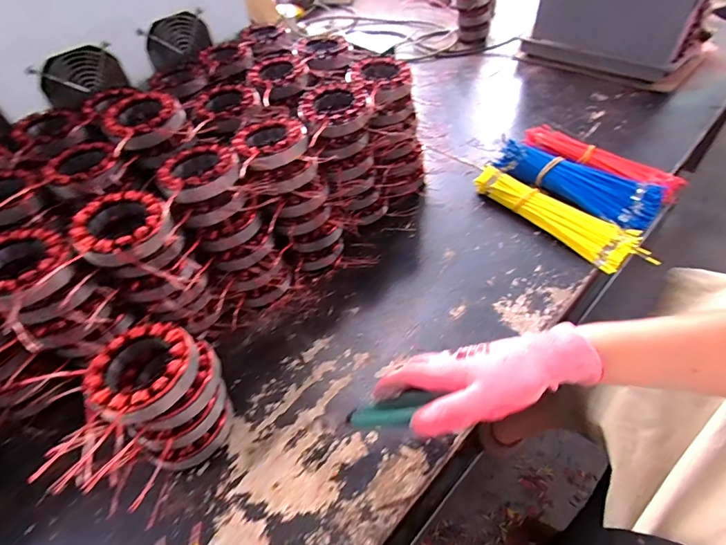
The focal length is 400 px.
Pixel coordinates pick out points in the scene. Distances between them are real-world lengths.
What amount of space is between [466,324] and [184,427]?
0.322 meters

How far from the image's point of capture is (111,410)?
32.0 cm

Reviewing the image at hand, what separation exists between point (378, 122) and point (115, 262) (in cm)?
37.5

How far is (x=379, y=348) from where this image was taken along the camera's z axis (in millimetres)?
479

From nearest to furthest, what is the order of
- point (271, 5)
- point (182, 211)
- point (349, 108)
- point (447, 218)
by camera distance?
1. point (182, 211)
2. point (349, 108)
3. point (447, 218)
4. point (271, 5)

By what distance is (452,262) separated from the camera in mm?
555

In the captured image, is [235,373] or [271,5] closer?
[235,373]

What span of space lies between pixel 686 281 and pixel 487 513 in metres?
0.583

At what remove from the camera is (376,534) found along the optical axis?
1.141ft

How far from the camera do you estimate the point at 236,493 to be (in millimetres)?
383

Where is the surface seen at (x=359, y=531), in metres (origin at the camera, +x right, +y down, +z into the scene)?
(-0.003, 0.224, 0.350)

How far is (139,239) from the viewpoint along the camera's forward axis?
38.0 cm

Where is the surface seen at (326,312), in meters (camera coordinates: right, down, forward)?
(-0.048, 0.052, 0.527)

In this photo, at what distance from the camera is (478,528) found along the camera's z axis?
81.0 cm

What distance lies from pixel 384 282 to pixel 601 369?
0.295 meters

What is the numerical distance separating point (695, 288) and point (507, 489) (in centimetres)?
55.2

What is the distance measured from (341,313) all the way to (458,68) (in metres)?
0.720

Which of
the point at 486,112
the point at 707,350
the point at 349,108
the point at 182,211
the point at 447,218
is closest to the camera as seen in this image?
the point at 707,350

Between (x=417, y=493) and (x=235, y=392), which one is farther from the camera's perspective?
(x=235, y=392)

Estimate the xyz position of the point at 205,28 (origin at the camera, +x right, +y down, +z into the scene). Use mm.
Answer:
(-266, -410, 680)

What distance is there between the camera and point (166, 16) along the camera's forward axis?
0.629m

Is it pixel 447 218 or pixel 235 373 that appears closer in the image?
pixel 235 373

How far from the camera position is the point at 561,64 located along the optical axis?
88.3cm
